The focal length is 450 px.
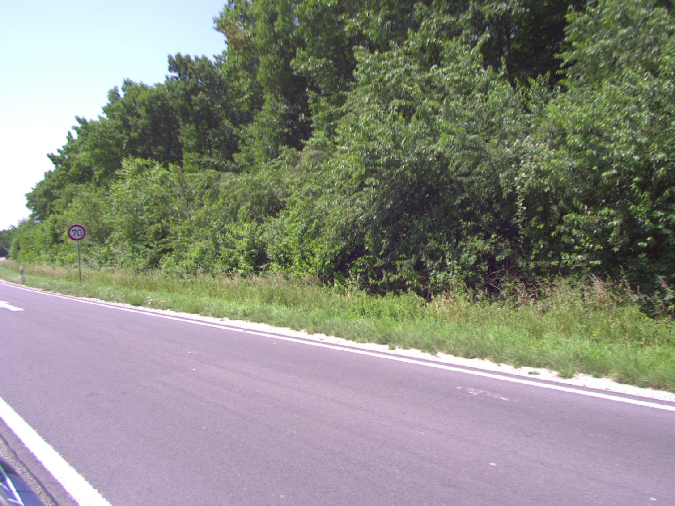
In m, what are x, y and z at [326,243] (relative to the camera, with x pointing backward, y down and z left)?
(-14.49, -0.29, 0.36)

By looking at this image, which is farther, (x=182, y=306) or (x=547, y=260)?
(x=182, y=306)

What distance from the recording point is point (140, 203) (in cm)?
2638

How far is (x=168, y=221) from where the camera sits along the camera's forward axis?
24941mm

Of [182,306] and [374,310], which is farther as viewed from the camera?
[182,306]

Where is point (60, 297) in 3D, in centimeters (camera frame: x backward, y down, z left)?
(-1829, 171, 1101)

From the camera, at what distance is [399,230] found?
42.2 feet

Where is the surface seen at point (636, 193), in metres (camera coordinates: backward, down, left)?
(-8.87, -1.19, -6.12)

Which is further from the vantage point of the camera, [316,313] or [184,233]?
[184,233]

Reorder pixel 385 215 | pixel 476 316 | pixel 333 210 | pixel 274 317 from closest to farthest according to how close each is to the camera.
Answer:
pixel 476 316
pixel 274 317
pixel 385 215
pixel 333 210

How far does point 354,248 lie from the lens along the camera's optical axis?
14.6 meters

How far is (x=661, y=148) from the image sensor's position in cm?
829

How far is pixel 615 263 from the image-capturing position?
952 centimetres

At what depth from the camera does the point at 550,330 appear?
7.39 meters

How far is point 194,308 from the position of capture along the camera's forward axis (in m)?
11.9

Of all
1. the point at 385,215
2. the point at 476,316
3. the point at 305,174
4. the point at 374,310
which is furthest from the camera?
the point at 305,174

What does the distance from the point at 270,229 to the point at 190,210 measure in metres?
11.0

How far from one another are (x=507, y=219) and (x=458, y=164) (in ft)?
7.73

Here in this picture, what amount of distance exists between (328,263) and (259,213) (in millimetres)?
8587

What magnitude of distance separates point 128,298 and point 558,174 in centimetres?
1366

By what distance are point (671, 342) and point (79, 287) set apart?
21763 mm

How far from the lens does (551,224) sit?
1059cm

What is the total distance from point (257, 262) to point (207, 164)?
2455 centimetres
